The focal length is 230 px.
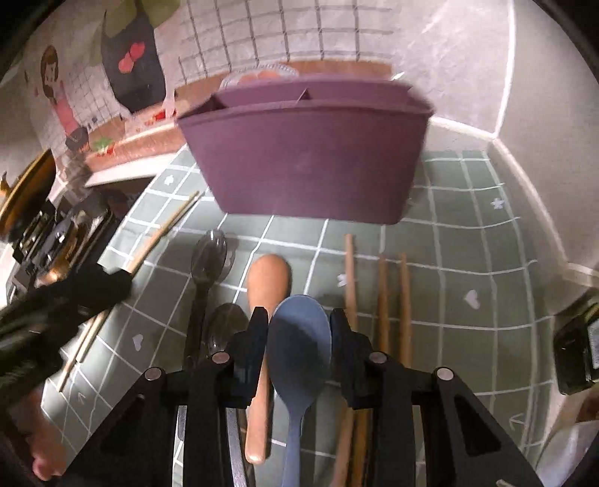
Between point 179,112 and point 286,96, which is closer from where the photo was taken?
point 286,96

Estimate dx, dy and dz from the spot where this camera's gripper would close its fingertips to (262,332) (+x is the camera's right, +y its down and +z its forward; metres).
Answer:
(-0.017, -0.002, -0.033)

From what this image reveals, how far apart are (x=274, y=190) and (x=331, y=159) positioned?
0.182 feet

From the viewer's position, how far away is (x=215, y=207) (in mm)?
230

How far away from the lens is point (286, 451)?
3.73 inches

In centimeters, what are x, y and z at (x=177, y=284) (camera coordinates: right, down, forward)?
(-10.4, 2.6, 17.8)

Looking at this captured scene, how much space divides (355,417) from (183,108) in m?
0.431

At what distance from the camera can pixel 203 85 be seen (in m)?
0.244

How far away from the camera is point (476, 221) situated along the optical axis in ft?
0.550

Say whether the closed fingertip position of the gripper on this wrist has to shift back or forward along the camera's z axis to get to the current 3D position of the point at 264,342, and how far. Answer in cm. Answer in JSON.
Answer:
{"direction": "back", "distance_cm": 3.4}

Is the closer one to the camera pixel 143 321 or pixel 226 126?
pixel 226 126

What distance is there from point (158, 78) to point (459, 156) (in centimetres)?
44.7

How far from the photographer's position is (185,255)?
19.5 centimetres

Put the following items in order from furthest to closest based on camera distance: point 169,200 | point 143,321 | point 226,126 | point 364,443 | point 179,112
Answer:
point 179,112, point 169,200, point 143,321, point 226,126, point 364,443

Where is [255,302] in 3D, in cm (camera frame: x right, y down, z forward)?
(-2.9, 3.3, 15.2)

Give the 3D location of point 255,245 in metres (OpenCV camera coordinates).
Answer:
(-0.036, -0.007, 0.191)

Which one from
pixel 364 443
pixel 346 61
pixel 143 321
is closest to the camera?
pixel 364 443

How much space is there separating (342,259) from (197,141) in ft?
0.478

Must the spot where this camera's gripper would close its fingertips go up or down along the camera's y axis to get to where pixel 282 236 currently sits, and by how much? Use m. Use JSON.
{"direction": "up", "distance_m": 0.051}

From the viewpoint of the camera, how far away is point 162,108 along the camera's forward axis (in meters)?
0.282

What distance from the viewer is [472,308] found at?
13.0 centimetres

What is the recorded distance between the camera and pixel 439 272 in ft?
0.502

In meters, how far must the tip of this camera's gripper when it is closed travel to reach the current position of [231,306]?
0.059

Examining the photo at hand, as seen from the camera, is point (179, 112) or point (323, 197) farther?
point (179, 112)

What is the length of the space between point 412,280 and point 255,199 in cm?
14.5

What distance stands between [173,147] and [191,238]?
0.245 meters

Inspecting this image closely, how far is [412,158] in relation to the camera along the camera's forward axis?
131mm
